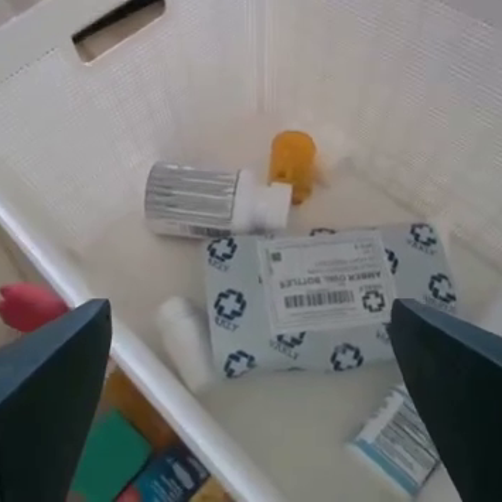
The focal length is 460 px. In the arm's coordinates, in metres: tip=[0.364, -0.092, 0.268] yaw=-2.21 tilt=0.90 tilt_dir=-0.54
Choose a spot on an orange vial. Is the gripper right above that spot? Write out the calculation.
Orange vial: pixel (293, 161)
Going straight down, the gripper lands at: (281, 452)
Gap right in the picture ≈ 0.026 m
Gap up in the picture ≈ 0.222 m
Picture right, in the arm's axes = (cos(yaw), sin(yaw)) = (cos(-2.21), sin(-2.21)) = (-0.597, -0.803)
Picture up, in the arm's axes = (-sin(yaw), cos(yaw)) = (0.803, -0.597)
Move = gap right · picture right + gap up · picture up = 0.026 · (-0.597, -0.803) + 0.222 · (0.803, -0.597) = (0.163, -0.153) m
New position = tip + move = (0.364, -0.092) + (0.163, -0.153) = (0.527, -0.245) m
Length of the move = √(0.163² + (-0.153)²) = 0.224 m
Lined up (within 0.02 m)? 0.224 ≥ 0.02, so no
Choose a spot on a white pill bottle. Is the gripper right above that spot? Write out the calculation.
White pill bottle: pixel (204, 204)
Going straight down, the gripper lands at: (281, 452)
Gap right in the picture ≈ -0.047 m
Gap up in the picture ≈ 0.173 m
Picture right, in the arm's axes = (cos(yaw), sin(yaw)) = (cos(-2.21), sin(-2.21)) = (-0.597, -0.803)
Picture up, in the arm's axes = (-sin(yaw), cos(yaw)) = (0.803, -0.597)
Move = gap right · picture right + gap up · picture up = -0.047 · (-0.597, -0.803) + 0.173 · (0.803, -0.597) = (0.167, -0.066) m
New position = tip + move = (0.364, -0.092) + (0.167, -0.066) = (0.531, -0.158) m
Length of the move = √(0.167² + (-0.066)²) = 0.180 m
Lined up (within 0.02 m)? 0.180 ≥ 0.02, so no
